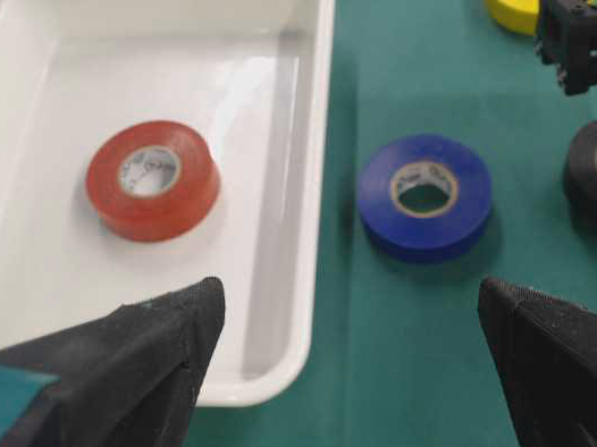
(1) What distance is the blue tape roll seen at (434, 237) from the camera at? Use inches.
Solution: 15.1 inches.
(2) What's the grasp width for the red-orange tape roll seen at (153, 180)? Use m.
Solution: Roughly 0.070 meters.
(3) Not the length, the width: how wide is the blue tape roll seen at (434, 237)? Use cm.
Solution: It's about 7.2 centimeters across.
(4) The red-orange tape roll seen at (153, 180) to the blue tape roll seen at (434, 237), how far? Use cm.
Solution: I'd say 17.2 centimeters.
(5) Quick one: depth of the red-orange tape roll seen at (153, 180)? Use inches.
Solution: I'd estimate 17.0 inches.
